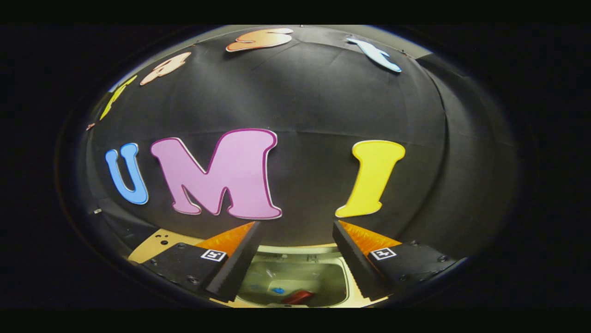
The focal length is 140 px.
est. distance the surface at (x=344, y=144) to the surface at (x=279, y=178): 0.173 m
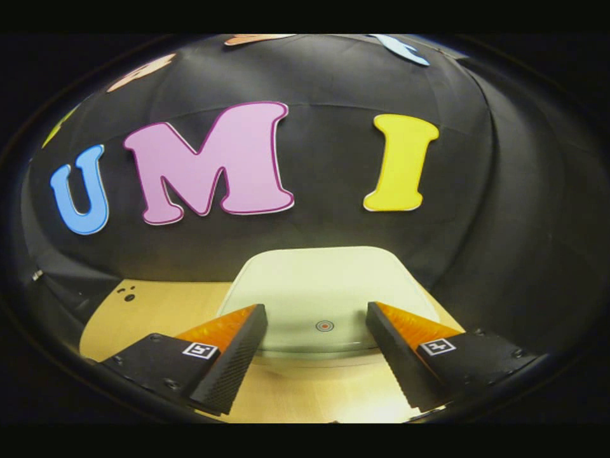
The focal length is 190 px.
est. distance the surface at (x=419, y=260) to the surface at (x=297, y=192): 0.530 m
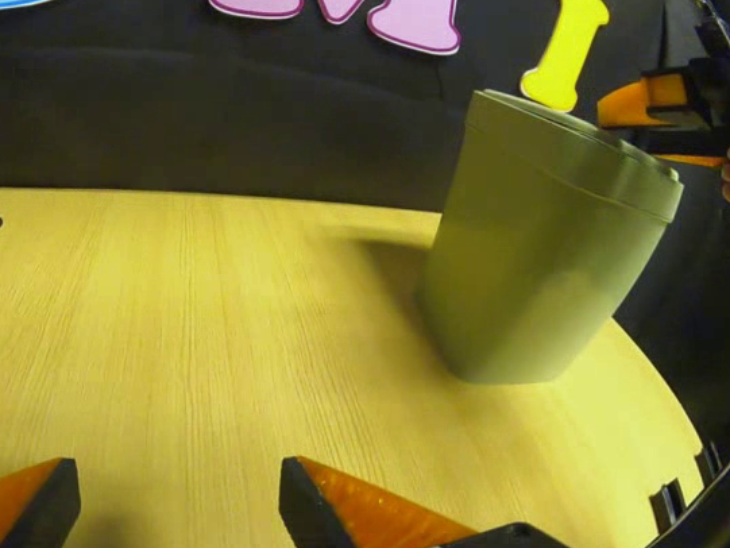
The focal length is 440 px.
est. distance the surface at (x=476, y=346) to the surface at (x=31, y=327): 0.436 m
